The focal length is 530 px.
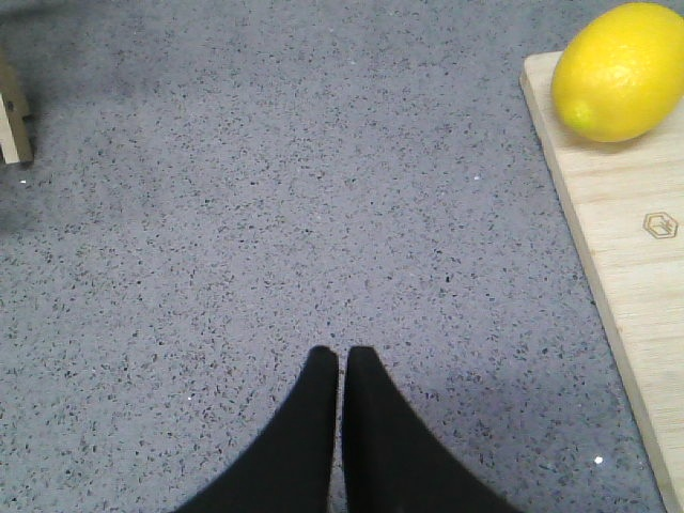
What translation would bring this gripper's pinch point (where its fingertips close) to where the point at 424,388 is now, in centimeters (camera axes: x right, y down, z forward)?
(4.3, 4.6, 15.7)

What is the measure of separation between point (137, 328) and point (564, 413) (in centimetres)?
23.5

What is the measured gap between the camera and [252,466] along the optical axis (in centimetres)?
7.0

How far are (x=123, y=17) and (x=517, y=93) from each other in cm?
32.5

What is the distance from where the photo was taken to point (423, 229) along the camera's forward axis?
318mm

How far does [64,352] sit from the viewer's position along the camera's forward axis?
0.305 m

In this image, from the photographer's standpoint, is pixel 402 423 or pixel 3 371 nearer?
pixel 402 423

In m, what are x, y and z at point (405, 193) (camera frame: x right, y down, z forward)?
(0.040, -0.026, 0.332)

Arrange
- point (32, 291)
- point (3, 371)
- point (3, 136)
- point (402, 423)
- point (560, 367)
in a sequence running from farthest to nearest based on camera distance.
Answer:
1. point (3, 136)
2. point (32, 291)
3. point (3, 371)
4. point (560, 367)
5. point (402, 423)

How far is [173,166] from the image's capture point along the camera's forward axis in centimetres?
36.3

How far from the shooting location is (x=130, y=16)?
445 mm

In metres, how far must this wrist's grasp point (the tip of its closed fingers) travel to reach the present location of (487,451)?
0.172

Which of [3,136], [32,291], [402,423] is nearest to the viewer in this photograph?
[402,423]

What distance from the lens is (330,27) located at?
0.413 metres

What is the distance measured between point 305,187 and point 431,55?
5.59 inches

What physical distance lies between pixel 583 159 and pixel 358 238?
13.8cm

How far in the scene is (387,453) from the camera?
74 mm

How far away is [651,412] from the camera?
24.0cm

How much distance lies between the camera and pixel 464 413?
0.870 ft

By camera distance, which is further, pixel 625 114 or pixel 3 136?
pixel 3 136

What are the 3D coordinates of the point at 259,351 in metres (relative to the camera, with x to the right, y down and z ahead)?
(-0.046, 0.064, 0.293)

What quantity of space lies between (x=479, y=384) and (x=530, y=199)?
118mm

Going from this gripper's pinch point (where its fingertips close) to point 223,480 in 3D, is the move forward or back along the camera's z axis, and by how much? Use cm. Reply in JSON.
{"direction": "back", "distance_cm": 5.1}

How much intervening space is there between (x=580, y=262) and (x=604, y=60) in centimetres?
10.7

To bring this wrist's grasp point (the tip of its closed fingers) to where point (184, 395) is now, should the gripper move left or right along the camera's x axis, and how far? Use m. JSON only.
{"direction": "left", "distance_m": 0.085}

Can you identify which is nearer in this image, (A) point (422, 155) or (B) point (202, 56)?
(A) point (422, 155)

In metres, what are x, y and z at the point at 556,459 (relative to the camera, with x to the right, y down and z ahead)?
(0.101, 0.106, 0.251)
